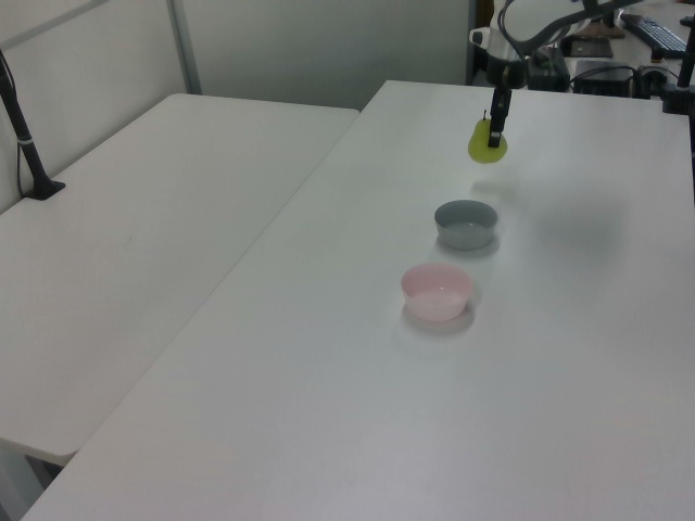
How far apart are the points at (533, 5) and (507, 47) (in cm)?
15.8
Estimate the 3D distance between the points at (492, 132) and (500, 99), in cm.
7.5
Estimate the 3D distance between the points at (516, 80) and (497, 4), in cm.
14.4
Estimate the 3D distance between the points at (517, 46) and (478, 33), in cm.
18.1
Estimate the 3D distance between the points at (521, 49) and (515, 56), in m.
0.112
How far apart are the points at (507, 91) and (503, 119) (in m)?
0.053
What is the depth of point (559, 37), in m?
1.099
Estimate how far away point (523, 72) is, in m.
1.246
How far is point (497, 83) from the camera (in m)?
1.253
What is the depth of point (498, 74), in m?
1.244
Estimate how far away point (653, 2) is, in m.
0.972
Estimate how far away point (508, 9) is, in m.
1.077
